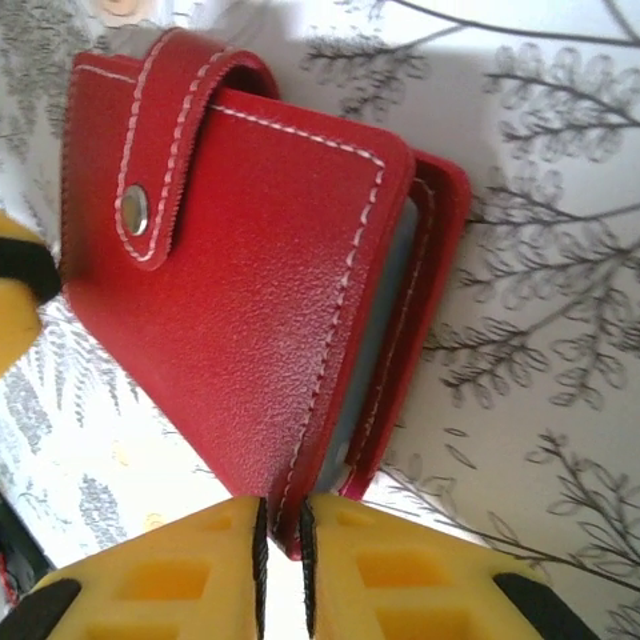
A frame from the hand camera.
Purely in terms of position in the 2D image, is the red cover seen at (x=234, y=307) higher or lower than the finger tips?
Higher
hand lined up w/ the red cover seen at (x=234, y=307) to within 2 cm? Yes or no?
No
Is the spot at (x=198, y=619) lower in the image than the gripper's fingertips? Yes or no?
Yes
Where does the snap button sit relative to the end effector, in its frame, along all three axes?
Left 2.8 cm; up 4.9 cm; forward 3.1 cm
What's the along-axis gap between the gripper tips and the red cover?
1.4 cm
